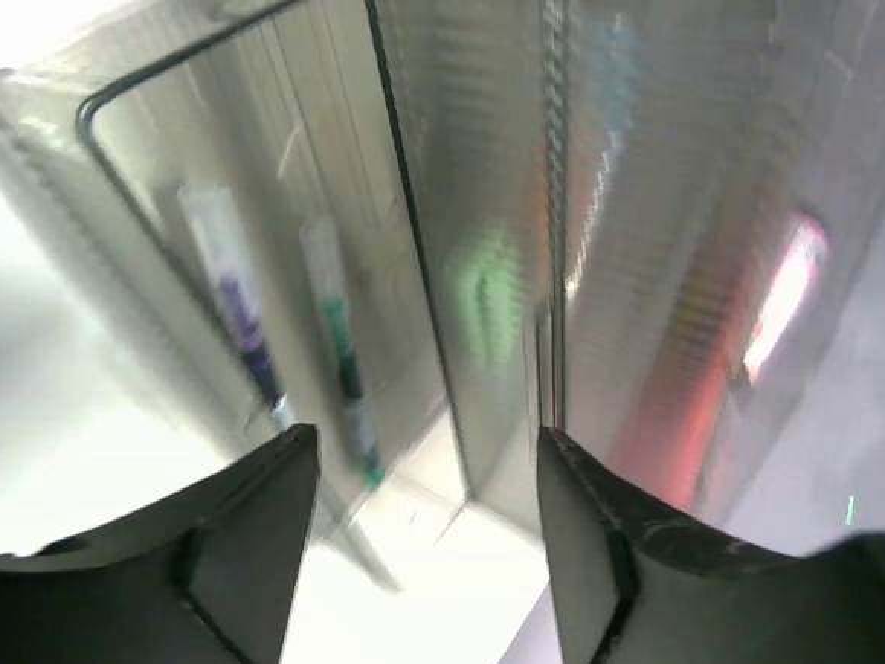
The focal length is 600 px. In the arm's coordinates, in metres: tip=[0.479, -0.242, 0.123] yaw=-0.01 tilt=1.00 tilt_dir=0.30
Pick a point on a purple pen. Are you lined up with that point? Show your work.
Purple pen: pixel (237, 313)
Going straight down, the gripper lands at: (171, 320)
Gap right in the picture ≈ 0.024 m
Gap up in the picture ≈ -0.008 m
Picture right, in the arm's axes = (cos(yaw), sin(yaw)) = (cos(-0.01), sin(-0.01)) = (1.000, -0.010)
Picture up, in the arm's axes = (-sin(yaw), cos(yaw)) = (0.010, 1.000)
Move = gap right * picture right + gap up * picture up = 0.024 * (1.000, -0.010) + (-0.008) * (0.010, 1.000) = (0.024, -0.008) m
Goal = tip + move = (0.479, -0.242) + (0.024, -0.008) = (0.503, -0.250) m
Distance to move = sqrt(0.024^2 + (-0.008)^2) = 0.025 m
Lined up (within 0.02 m)? 0.025 >= 0.02, so no
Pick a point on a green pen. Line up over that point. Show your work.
Green pen: pixel (339, 359)
Going straight down, the gripper lands at: (171, 320)
Gap right in the picture ≈ 0.062 m
Gap up in the picture ≈ -0.047 m
Picture right, in the arm's axes = (cos(yaw), sin(yaw)) = (cos(-0.01), sin(-0.01)) = (1.000, -0.010)
Picture up, in the arm's axes = (-sin(yaw), cos(yaw)) = (0.010, 1.000)
Move = gap right * picture right + gap up * picture up = 0.062 * (1.000, -0.010) + (-0.047) * (0.010, 1.000) = (0.062, -0.048) m
Goal = tip + move = (0.479, -0.242) + (0.062, -0.048) = (0.541, -0.290) m
Distance to move = sqrt(0.062^2 + (-0.048)^2) = 0.078 m
Lined up already (within 0.02 m)? 0.078 >= 0.02, so no
